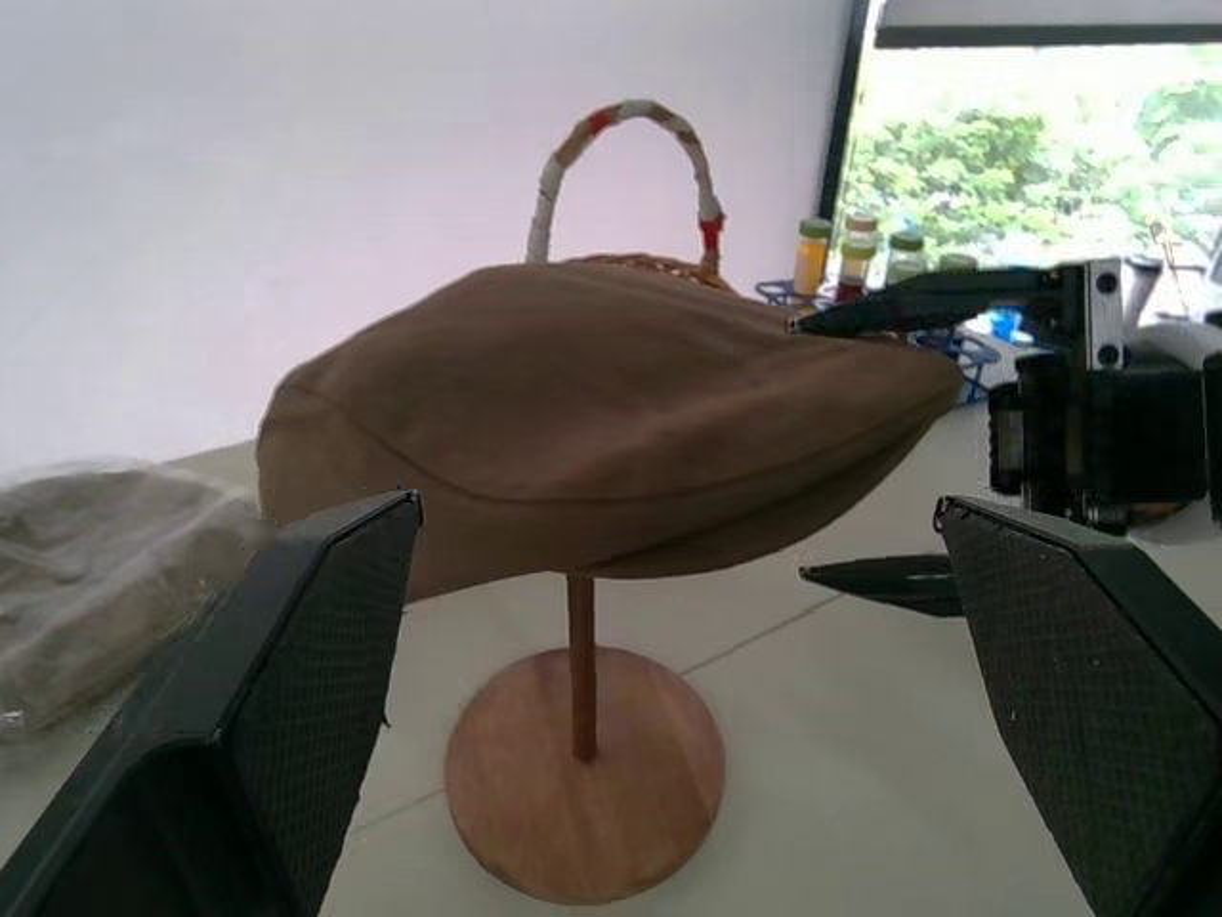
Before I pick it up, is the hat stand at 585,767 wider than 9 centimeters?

Yes.

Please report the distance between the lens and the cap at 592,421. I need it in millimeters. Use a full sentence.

The z-distance from the camera to the cap at 592,421 is 204 millimeters.

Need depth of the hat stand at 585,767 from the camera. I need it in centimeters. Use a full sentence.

The estimated depth of the hat stand at 585,767 from the camera is 36.7 centimeters.

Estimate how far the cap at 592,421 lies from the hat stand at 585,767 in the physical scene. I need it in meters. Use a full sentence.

The vector from the hat stand at 585,767 to the cap at 592,421 has a length of 0.229 meters.

